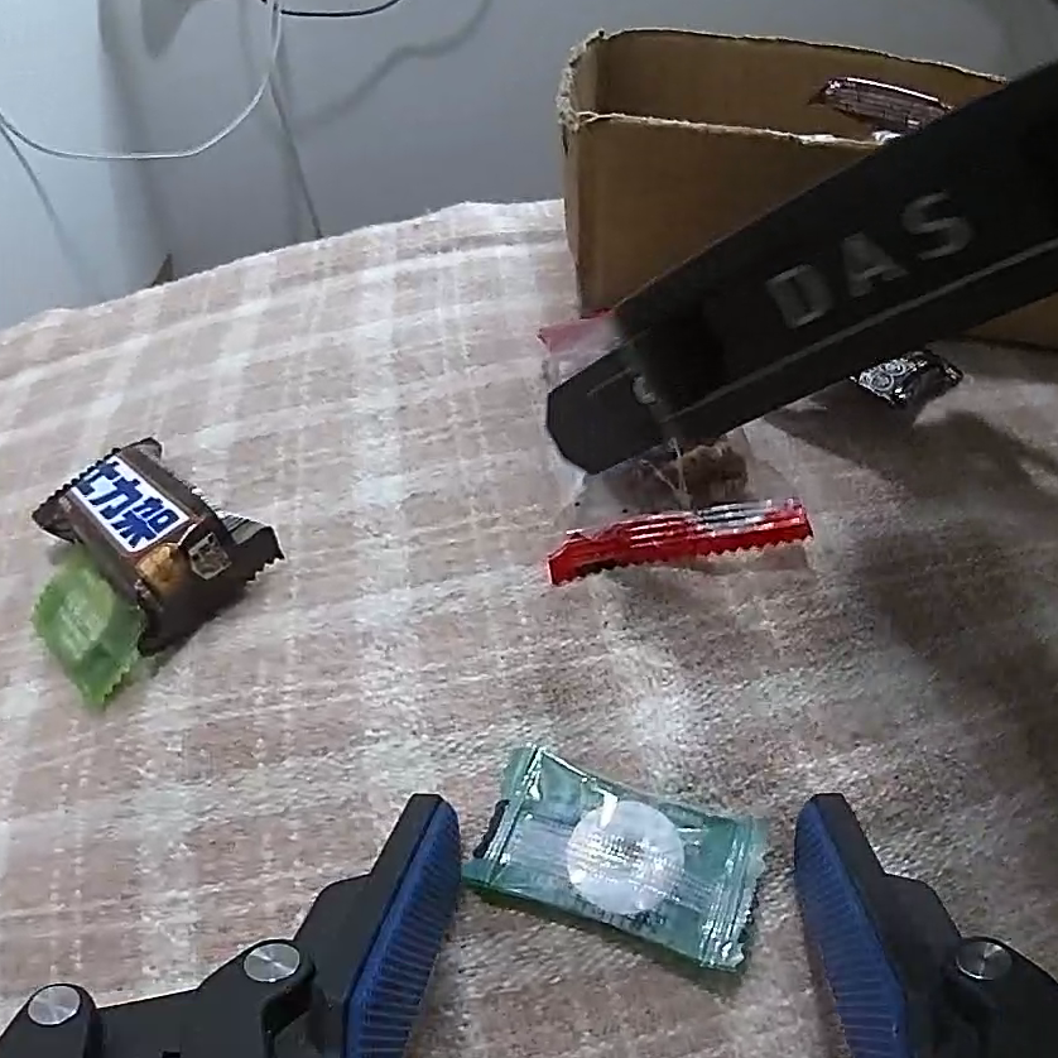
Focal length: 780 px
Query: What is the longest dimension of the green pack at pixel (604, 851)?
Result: 43 millimeters.
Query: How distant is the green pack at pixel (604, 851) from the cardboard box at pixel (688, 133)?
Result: 175 millimeters.
